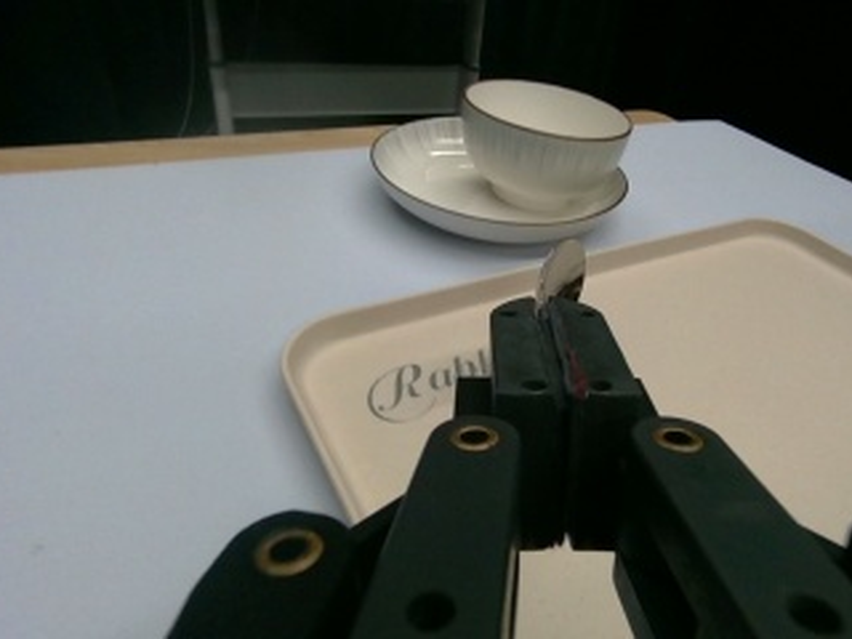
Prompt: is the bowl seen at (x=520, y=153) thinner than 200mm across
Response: Yep.

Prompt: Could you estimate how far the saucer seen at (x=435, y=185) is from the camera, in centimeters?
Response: 42.1cm.

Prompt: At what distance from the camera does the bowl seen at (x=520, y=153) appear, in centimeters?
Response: 35.5cm.

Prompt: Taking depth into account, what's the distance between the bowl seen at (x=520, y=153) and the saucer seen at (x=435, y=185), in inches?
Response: 3.5in.

